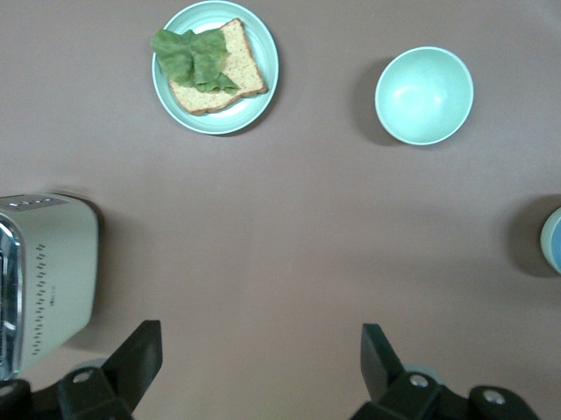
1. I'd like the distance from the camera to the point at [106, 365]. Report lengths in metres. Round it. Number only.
0.12
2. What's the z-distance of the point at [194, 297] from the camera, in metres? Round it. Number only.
0.61
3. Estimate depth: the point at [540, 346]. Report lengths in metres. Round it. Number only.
0.57
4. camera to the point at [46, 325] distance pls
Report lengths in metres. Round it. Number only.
0.50
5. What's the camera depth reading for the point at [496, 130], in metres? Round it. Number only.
0.53
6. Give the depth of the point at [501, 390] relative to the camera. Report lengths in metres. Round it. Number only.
0.10
